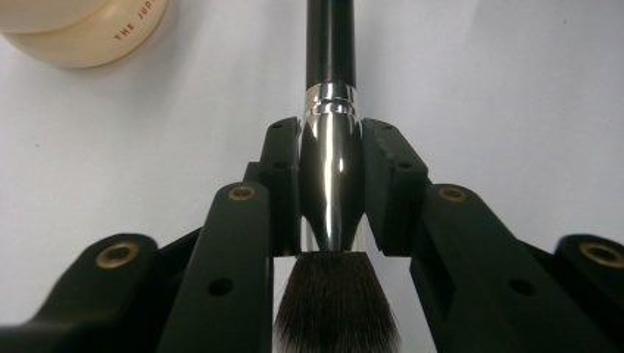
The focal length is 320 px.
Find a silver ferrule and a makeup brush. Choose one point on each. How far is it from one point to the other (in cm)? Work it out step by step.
Silver ferrule: pixel (330, 165), depth ≈ 9.9 cm
Makeup brush: pixel (334, 314), depth ≈ 8.3 cm
Gap in the image plane ≈ 3.9 cm
Depth gap = 9.9 - 8.3 = 1.6 cm
Distance = √(gap in the image plane² + depth gap²) = √(3.9² + 1.6²) = 4.2 cm
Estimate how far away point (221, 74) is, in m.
0.186
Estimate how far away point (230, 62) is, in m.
0.187
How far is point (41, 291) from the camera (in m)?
0.172
